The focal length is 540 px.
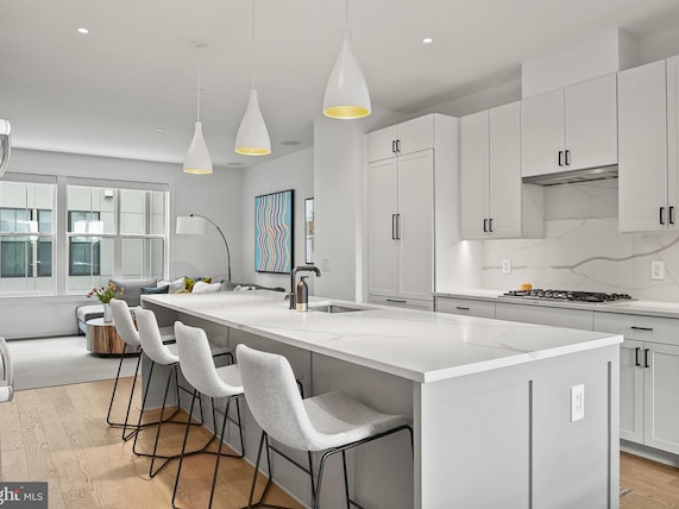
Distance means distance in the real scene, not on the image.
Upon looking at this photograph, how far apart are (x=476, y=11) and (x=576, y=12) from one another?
601 mm

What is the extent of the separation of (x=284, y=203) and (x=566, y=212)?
4.49 meters

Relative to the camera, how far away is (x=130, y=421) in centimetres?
385

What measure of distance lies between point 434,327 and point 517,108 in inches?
91.0

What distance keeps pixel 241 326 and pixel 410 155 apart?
271 centimetres

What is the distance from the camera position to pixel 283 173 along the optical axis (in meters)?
7.85

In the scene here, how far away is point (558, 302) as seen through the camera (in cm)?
346

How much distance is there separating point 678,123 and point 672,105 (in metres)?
0.11

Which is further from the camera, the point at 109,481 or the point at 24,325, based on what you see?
the point at 24,325

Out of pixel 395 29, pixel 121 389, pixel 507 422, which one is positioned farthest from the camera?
pixel 121 389

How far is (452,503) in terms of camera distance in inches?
63.7

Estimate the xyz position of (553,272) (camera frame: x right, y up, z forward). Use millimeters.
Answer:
(1667, -144, 4159)

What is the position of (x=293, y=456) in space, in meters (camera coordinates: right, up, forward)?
(-0.22, -0.96, 2.56)

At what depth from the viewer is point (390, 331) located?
88.3 inches

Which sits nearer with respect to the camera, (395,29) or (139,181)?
(395,29)

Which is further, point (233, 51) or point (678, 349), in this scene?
point (233, 51)

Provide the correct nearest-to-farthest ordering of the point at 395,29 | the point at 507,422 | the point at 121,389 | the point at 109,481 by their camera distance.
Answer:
the point at 507,422, the point at 109,481, the point at 395,29, the point at 121,389

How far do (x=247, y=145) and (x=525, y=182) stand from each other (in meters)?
2.13

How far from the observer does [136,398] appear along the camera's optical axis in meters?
4.40

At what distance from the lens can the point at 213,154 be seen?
24.9ft

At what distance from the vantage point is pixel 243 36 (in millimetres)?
3539

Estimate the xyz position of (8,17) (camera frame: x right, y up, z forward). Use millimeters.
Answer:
(-1978, 1420, 3238)

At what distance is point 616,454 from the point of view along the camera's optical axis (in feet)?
6.90
